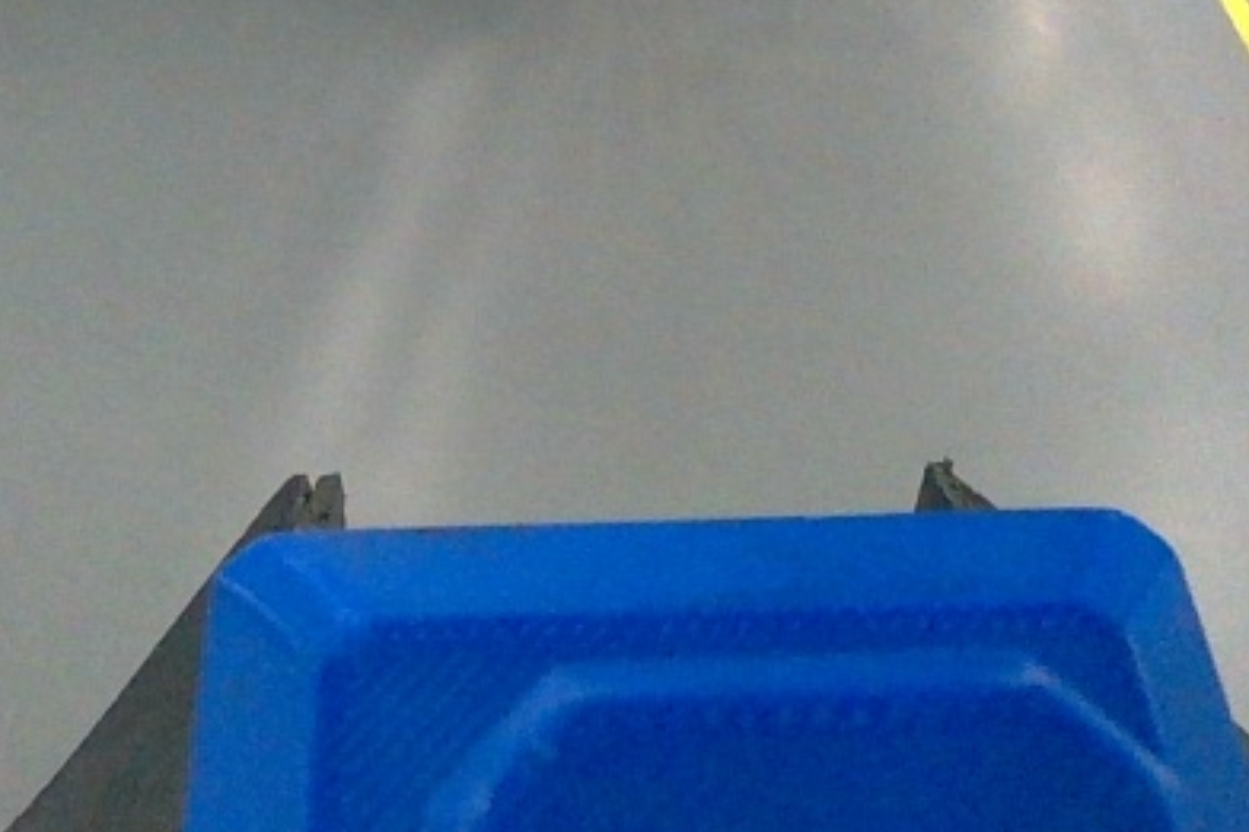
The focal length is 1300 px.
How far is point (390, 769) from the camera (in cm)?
5.9
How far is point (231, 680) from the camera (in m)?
0.06
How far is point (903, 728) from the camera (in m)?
0.06
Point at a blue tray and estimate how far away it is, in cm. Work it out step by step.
Position in the image: (916, 744)
Opposite edges: (195, 747), (1237, 747)
Size in the image = 1237 − 195 = 1042 px
True size ≈ 5.1 cm
Depth = focal length × true size ÷ size in the image = 1300 × 5.1 ÷ 1042 = 6.4 cm
